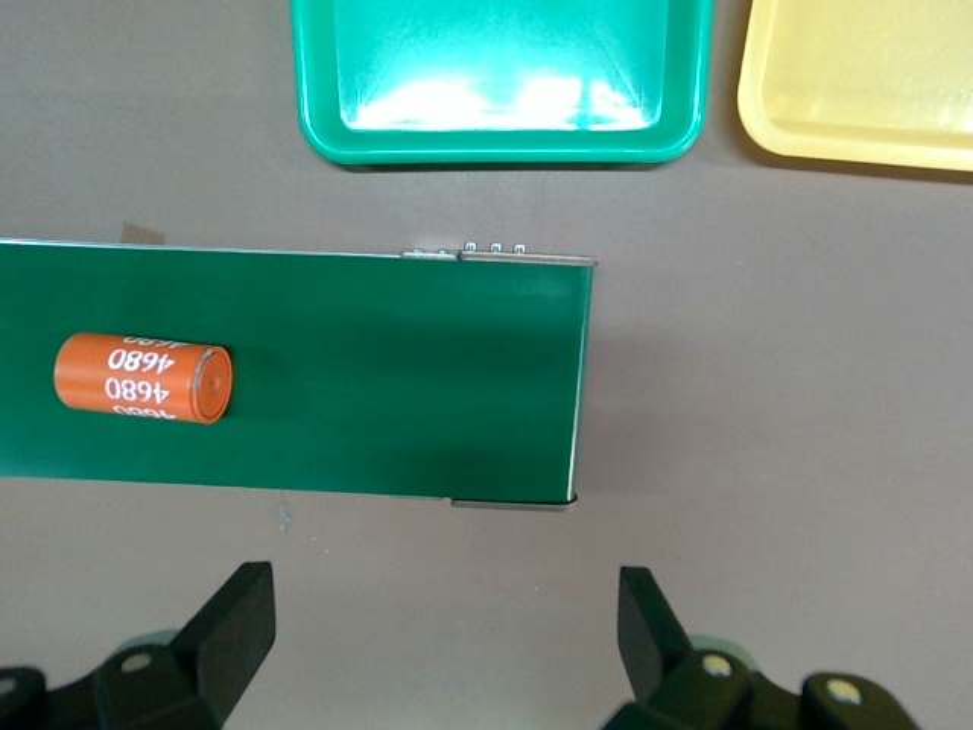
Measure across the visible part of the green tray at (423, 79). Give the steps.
Actual size ≈ 25.1 cm
Opposite edges: (297, 82), (706, 82)
Apparent size = 706 - 297 = 409 px
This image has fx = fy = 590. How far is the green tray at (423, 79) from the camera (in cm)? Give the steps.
Depth = focal length · actual size / apparent size = 590 · 25.1 / 409 = 36.2 cm
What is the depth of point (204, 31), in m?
0.374
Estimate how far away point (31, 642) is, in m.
0.488
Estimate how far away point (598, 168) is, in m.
0.390
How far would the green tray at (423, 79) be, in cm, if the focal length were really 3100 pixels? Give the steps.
Depth = focal length · actual size / apparent size = 3100 · 25.1 / 409 = 190.2 cm
